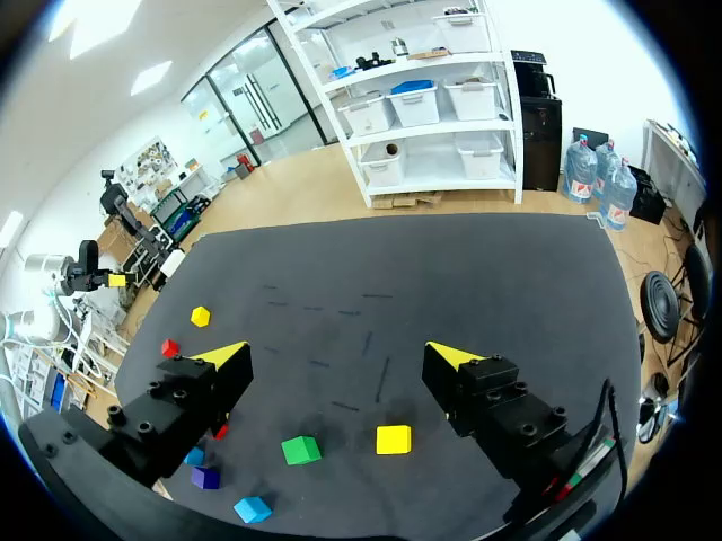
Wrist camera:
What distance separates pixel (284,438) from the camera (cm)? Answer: 23.7 centimeters
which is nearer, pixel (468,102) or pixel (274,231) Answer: Pixel (274,231)
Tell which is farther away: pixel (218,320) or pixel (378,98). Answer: Pixel (378,98)
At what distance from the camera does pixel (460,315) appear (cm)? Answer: 27.2 centimeters
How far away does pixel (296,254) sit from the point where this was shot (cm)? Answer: 48.9 centimeters
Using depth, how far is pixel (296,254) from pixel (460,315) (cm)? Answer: 34.0 centimeters
